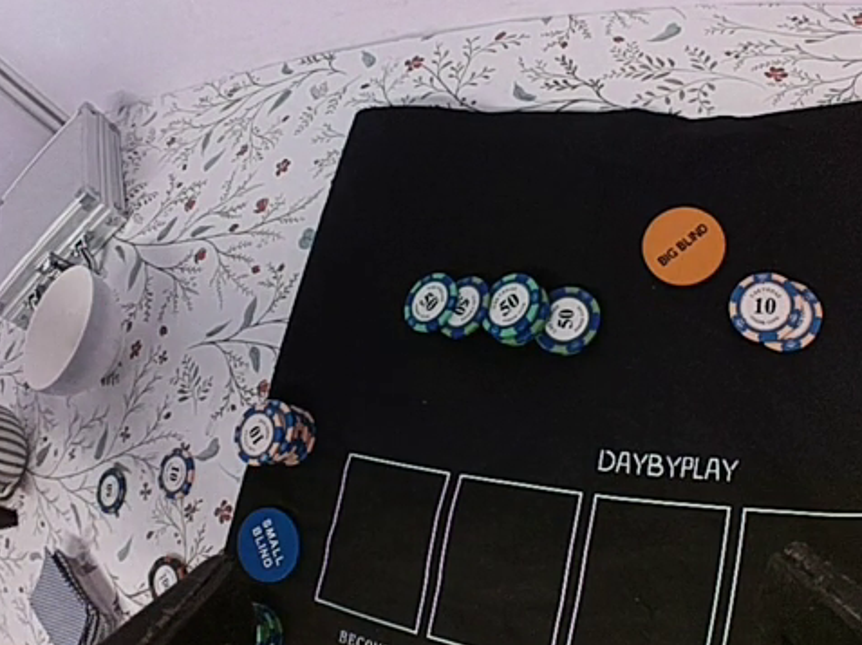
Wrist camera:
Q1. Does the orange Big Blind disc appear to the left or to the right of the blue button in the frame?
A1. right

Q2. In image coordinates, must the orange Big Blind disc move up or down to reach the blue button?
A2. down

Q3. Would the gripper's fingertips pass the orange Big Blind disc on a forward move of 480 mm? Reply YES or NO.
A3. YES

